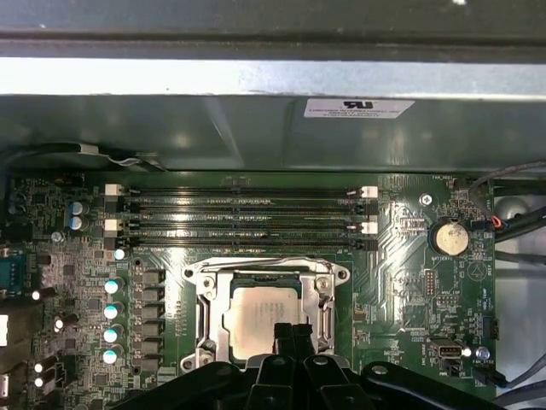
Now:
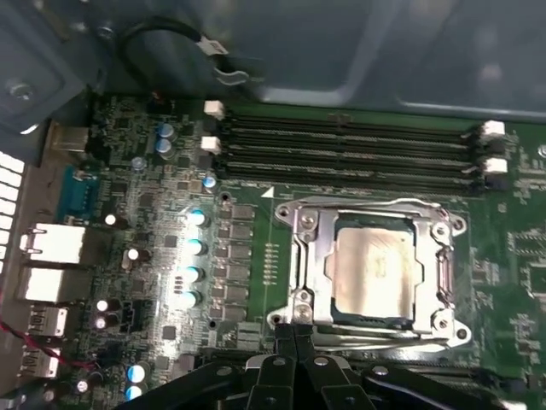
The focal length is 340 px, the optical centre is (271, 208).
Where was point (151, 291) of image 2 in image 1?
[82, 347]
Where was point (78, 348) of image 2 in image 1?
[27, 397]
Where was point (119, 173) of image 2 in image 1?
[42, 247]
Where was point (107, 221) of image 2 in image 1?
[34, 297]
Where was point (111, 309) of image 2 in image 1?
[49, 367]
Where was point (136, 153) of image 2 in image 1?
[55, 227]
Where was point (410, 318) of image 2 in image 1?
hidden
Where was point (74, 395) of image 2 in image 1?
out of view
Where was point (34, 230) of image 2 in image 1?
out of view
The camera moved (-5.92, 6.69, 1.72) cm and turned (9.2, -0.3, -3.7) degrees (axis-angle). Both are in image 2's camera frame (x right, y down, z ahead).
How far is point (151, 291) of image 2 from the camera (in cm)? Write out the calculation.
Match in image 1: (82, 347)
Lens distortion: small
Corrected for the turn = (82, 347) rotated by (-9.2, 0.3, 3.7) degrees = (58, 401)
Parallax in y = 401 - 291 = 110 px
Pixels from centre = 401 - 208 = 193 px
Depth = (focal length * move down - pixels from centre * move ahead) / parallax = (340 * 6.69 - 193 * 1.72) / 110 = (2274.6 - 331.96) / 110 = 1942.64 / 110 = 17.7 cm
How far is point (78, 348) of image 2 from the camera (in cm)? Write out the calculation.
Match in image 1: (27, 397)
Lens distortion: small
Corrected for the turn = (27, 397) rotated by (-9.2, 0.3, 3.7) degrees = (-11, 456)
Parallax in y = 456 - 348 = 108 px
Pixels from centre = 456 - 208 = 248 px
Depth = (focal length * move down - pixels from centre * move ahead) / parallax = (340 * 6.69 - 248 * 1.72) / 108 = (2274.6 - 426.56) / 108 = 1848.04 / 108 = 17.1 cm
